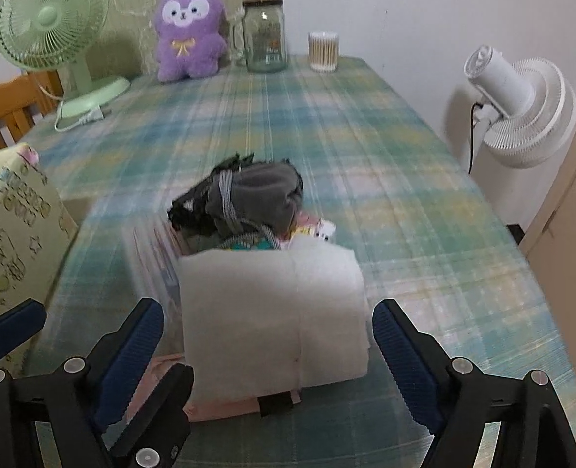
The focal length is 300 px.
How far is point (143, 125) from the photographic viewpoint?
1.206 ft

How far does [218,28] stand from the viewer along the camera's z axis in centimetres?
46.6

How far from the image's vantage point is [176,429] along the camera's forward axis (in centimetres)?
7.8

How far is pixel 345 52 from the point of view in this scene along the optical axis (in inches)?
22.72

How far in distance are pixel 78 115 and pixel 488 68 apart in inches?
31.23

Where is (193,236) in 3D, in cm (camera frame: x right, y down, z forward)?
(-7.2, 0.2, 22.5)

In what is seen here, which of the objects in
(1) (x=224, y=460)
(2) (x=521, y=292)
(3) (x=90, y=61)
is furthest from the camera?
(3) (x=90, y=61)

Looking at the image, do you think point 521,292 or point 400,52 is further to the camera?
point 400,52

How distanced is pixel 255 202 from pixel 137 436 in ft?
0.435

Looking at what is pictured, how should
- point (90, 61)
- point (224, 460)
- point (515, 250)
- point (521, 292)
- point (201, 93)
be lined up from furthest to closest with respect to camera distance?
point (90, 61)
point (201, 93)
point (515, 250)
point (521, 292)
point (224, 460)

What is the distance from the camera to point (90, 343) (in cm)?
16.0

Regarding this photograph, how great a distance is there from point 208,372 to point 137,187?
211 mm

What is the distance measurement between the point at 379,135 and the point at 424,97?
476mm

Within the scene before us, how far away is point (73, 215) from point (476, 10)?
88.4 centimetres

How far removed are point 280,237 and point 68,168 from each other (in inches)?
12.45

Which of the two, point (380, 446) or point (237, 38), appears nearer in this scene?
point (380, 446)

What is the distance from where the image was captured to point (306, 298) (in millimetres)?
133

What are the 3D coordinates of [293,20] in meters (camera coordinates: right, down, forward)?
(0.020, -0.442, 0.519)

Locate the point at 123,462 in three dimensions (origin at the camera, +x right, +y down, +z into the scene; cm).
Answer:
(-4.0, 5.9, 5.2)

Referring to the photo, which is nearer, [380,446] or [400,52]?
[380,446]

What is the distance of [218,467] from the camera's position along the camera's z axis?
0.381ft

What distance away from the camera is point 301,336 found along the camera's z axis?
0.130 m

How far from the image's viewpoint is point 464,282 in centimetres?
18.9
